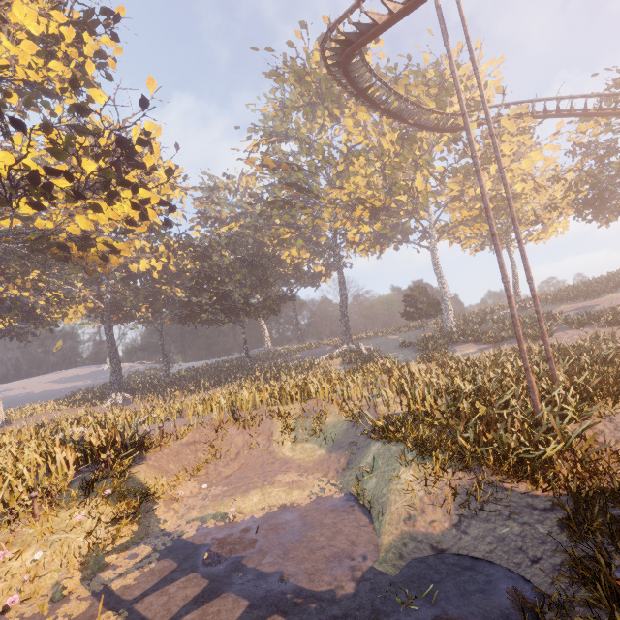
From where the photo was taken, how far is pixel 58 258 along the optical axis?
23.0 meters

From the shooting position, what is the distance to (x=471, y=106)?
3344 cm

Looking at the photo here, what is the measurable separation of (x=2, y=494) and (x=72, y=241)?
65.0 ft

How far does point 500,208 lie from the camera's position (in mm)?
40031

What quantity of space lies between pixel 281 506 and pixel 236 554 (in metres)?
2.16

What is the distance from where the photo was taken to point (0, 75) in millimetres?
18250

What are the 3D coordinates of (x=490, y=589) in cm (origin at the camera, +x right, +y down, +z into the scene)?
(300, 464, 515)

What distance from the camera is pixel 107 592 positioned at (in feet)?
21.6

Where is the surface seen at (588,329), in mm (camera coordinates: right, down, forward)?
(18137, 1293, 20188)

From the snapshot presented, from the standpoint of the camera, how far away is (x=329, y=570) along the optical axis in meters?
6.19

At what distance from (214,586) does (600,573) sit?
21.5 ft

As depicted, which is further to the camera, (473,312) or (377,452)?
(473,312)

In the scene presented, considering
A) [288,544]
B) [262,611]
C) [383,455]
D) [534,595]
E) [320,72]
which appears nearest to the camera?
[534,595]

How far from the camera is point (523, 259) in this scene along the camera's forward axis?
10477mm

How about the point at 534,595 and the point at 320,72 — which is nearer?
the point at 534,595

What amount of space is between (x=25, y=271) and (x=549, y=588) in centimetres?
4673

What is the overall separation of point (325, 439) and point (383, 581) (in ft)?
23.0

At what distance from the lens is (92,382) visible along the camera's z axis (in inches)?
2544

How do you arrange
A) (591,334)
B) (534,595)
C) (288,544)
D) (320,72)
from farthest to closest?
(320,72)
(591,334)
(288,544)
(534,595)

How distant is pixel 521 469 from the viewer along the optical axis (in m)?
7.52

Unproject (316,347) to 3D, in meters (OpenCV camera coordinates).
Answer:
(1.06, 6.30, 52.34)

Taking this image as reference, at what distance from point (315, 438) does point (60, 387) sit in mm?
73494

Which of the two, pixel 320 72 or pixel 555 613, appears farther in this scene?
pixel 320 72
